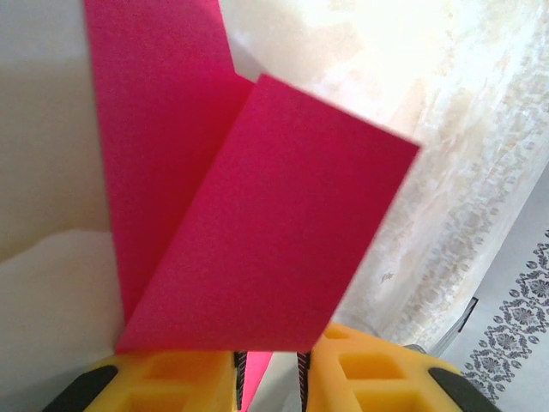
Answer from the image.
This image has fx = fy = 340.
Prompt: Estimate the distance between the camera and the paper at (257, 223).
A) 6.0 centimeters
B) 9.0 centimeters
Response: A

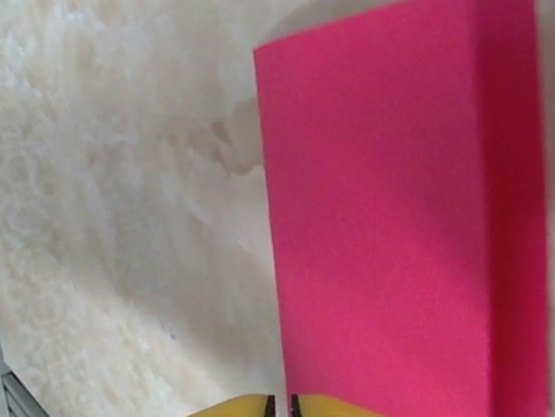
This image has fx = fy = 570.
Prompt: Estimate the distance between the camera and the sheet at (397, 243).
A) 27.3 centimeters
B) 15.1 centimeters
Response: B

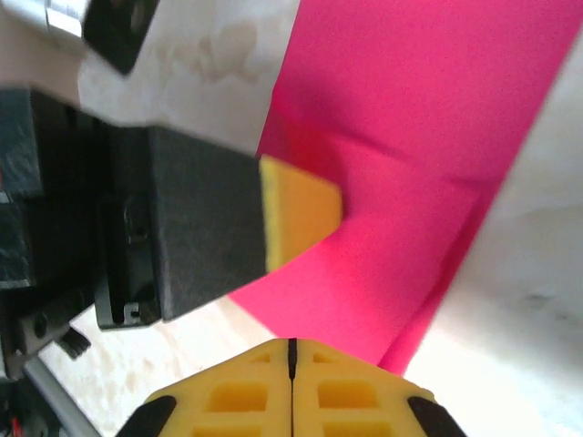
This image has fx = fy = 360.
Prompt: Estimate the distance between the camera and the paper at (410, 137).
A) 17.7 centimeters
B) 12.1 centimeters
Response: B

